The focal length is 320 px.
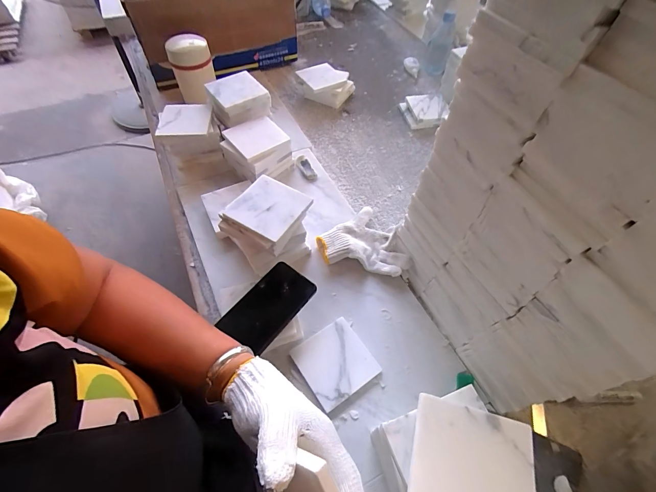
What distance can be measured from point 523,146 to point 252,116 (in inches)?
21.76

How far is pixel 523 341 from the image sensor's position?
1.251 ft

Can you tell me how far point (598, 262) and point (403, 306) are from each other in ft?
0.998

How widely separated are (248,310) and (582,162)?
417 mm

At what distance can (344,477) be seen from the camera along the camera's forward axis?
256mm

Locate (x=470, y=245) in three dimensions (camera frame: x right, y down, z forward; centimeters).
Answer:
(17.7, 0.0, 40.3)

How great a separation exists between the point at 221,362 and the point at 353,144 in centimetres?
61.4

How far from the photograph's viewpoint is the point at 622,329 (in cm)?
27.5

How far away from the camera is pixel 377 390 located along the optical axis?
46.7 centimetres

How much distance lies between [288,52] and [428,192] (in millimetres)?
728

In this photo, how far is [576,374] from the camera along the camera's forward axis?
332 mm

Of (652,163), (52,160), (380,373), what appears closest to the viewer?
(652,163)

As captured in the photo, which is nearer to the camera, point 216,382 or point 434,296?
point 216,382

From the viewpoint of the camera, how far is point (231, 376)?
11.91 inches

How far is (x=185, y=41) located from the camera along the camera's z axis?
72.3 centimetres

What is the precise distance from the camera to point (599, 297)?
285 mm

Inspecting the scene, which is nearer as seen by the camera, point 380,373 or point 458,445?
point 458,445

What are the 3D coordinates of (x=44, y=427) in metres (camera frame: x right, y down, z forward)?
(-0.140, 0.090, 0.160)

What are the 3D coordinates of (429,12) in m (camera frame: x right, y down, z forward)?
(0.335, -0.772, 1.068)

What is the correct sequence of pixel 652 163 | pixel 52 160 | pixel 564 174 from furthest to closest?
pixel 52 160, pixel 564 174, pixel 652 163

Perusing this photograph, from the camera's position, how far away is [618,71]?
221mm

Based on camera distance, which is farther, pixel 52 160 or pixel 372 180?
pixel 52 160
